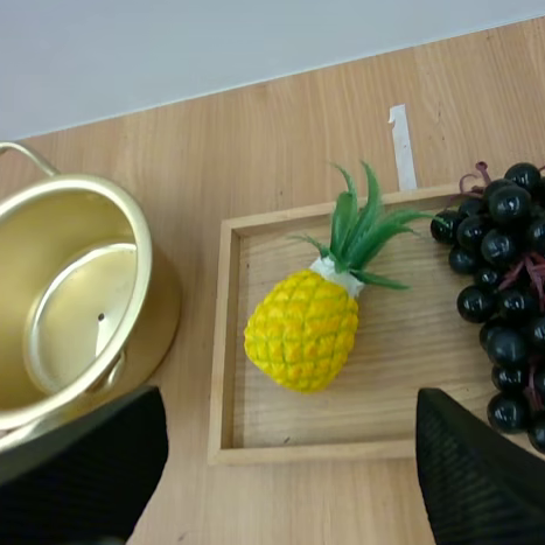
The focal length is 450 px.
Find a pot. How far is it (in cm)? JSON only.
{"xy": [72, 292], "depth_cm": 35.0}
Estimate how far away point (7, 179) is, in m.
0.424
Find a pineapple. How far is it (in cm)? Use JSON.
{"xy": [300, 332], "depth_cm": 23.0}
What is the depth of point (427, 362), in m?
0.267
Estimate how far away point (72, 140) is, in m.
0.423
